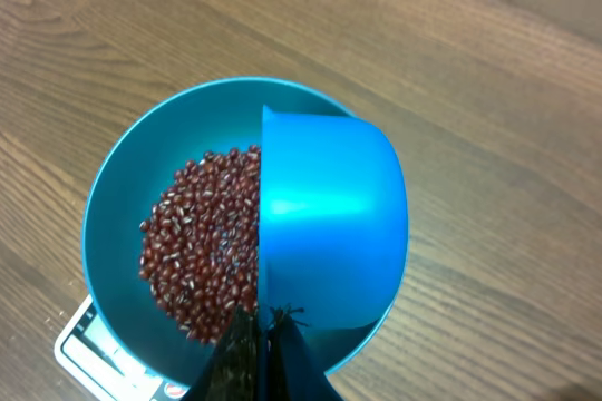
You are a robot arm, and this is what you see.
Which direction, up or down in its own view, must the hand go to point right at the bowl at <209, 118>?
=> up
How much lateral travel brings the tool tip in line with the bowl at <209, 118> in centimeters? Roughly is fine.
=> 4 centimeters left
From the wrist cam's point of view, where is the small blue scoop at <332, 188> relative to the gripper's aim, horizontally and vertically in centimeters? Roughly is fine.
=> 2 centimeters right, then 3 centimeters up
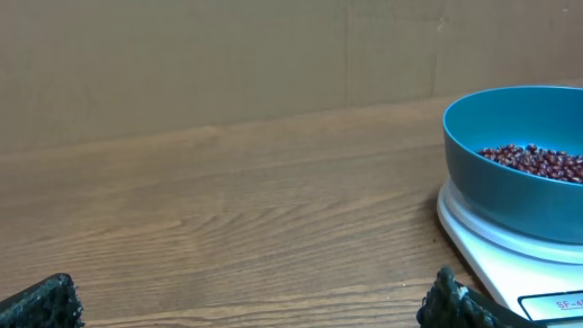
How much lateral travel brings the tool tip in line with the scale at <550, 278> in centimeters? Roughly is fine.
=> 21 centimeters right
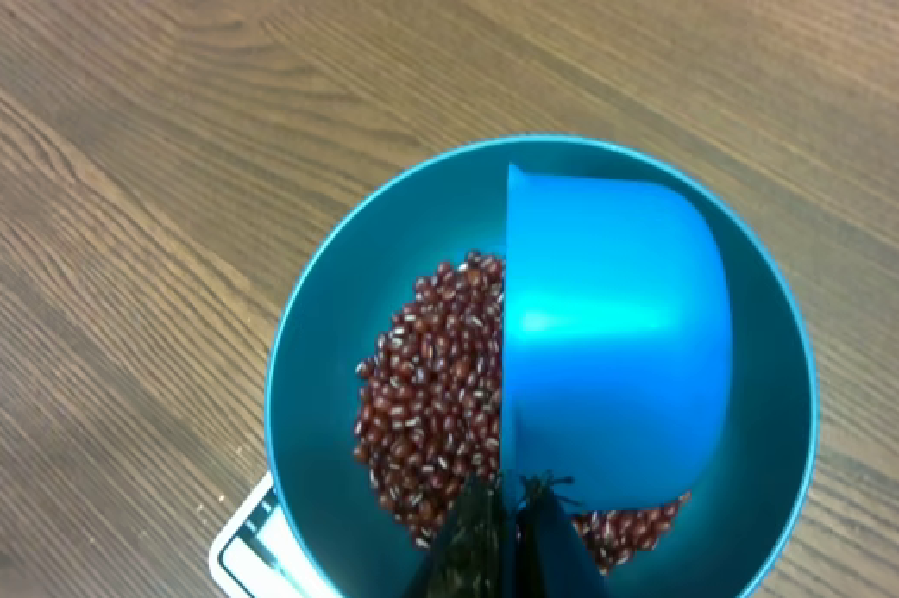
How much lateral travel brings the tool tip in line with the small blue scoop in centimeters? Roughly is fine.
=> 2 centimeters right
